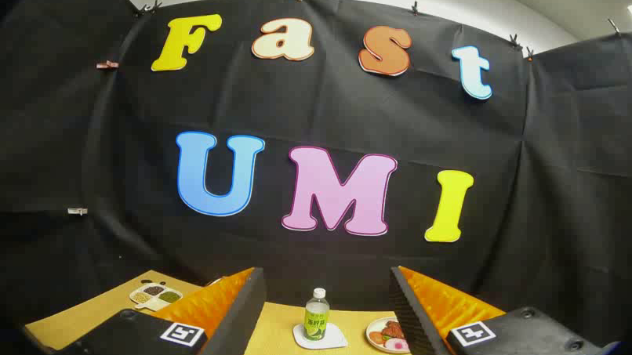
How much distance separates the camera from the spot at column 351, row 289?
approximately 34.1 inches
Let me know the depth of the spot at column 325, row 230.
approximately 33.9 inches
Depth reading at the spot at column 150, row 167?
approximately 34.4 inches
I want to know how far the spot at column 247, row 74 is from the camera.
approximately 33.4 inches
In three-dimensional space, how far apart are the spot at column 351, row 289 and the spot at column 150, row 167?
approximately 37.1 inches
Using depth, how far is the spot at column 510, row 164 from the spot at column 365, row 52?
approximately 30.2 inches
